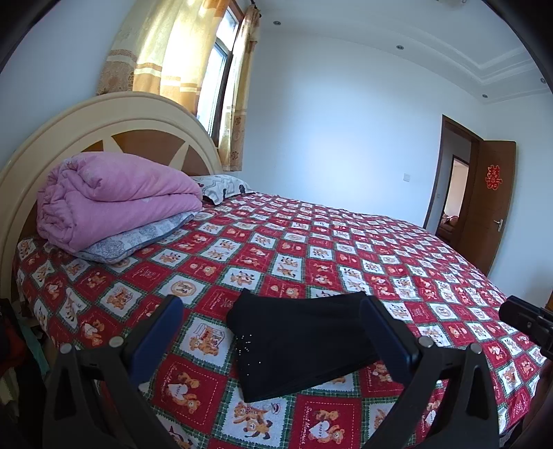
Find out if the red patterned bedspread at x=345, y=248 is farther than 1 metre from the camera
no
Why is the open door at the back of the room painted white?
The open door is not white; it is brown.
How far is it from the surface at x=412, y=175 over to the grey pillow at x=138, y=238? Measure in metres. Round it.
2.77 metres
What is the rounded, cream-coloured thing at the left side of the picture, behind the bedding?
The bed's headboard
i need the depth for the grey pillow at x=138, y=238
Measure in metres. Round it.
0.46 metres
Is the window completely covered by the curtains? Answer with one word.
No
